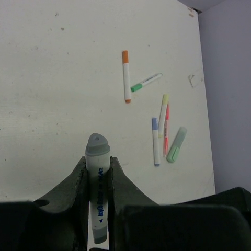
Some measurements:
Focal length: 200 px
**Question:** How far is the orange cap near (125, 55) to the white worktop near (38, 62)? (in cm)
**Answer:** 20.8 cm or so.

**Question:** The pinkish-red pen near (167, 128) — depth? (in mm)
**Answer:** Roughly 560 mm from the viewpoint.

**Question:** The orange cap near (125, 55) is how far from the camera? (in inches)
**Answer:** The depth is 18.8 in.

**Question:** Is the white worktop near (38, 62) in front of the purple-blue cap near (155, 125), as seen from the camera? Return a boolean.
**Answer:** True

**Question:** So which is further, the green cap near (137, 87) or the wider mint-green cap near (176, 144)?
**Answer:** The wider mint-green cap is further away.

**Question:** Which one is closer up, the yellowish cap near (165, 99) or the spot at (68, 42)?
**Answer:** The spot at (68, 42) is closest.

